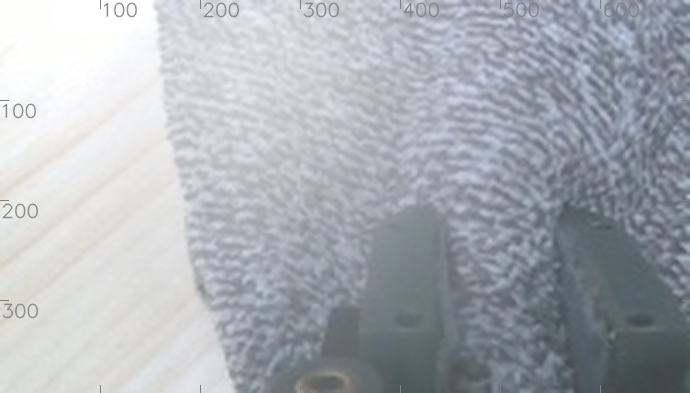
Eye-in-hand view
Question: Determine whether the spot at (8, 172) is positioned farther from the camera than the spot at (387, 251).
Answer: yes

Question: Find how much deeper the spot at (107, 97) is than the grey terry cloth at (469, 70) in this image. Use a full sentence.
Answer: Along the optical axis, the spot at (107, 97) is offset behind the grey terry cloth at (469, 70) by 7.8 cm.

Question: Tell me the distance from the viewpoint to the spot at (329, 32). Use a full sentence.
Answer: The distance from the camera to the spot at (329, 32) comes out to 12.2 cm.

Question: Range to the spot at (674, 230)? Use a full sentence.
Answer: The distance between the lens and the spot at (674, 230) is 9.5 cm.

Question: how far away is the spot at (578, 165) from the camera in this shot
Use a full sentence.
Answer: The spot at (578, 165) lies at roughly 9.7 cm from the camera.

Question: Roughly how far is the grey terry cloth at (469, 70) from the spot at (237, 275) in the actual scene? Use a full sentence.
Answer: The 3D distance between the grey terry cloth at (469, 70) and the spot at (237, 275) comes to 4.4 cm.

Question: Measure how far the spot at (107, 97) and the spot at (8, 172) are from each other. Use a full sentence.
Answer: The real-world distance between the spot at (107, 97) and the spot at (8, 172) is approximately 2.8 cm.

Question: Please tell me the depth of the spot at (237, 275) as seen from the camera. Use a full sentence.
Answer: The spot at (237, 275) appears at a camera distance of 10.6 cm.

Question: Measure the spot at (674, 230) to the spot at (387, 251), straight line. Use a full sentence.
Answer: The spot at (674, 230) and the spot at (387, 251) sit about 4.0 cm from each other.

